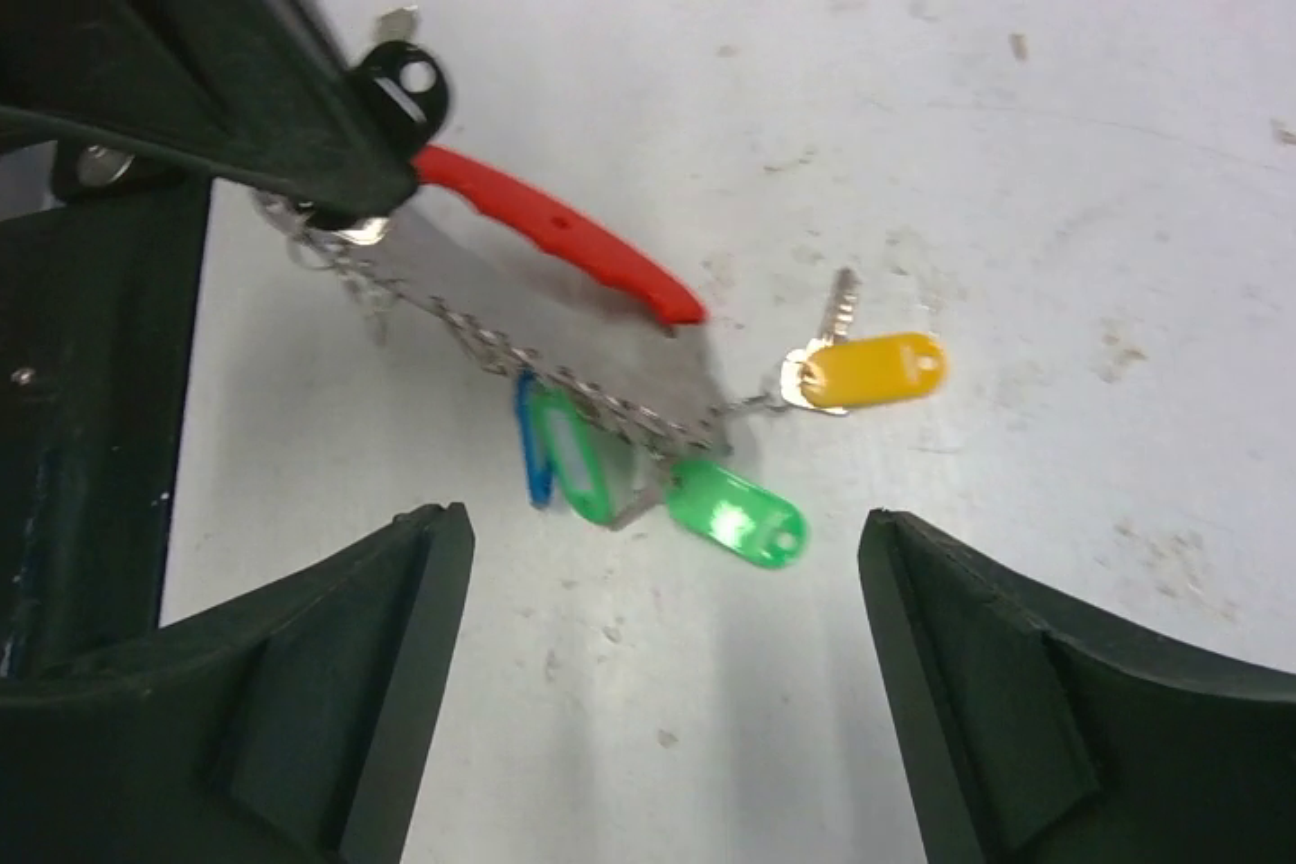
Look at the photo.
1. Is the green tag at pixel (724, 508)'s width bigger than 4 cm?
no
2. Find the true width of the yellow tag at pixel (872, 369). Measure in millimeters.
22 mm
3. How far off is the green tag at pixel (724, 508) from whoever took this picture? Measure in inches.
10 in
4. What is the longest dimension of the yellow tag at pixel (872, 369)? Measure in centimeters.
5 cm
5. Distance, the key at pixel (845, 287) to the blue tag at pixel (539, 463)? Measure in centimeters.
12 cm
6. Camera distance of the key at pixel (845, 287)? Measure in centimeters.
27 cm
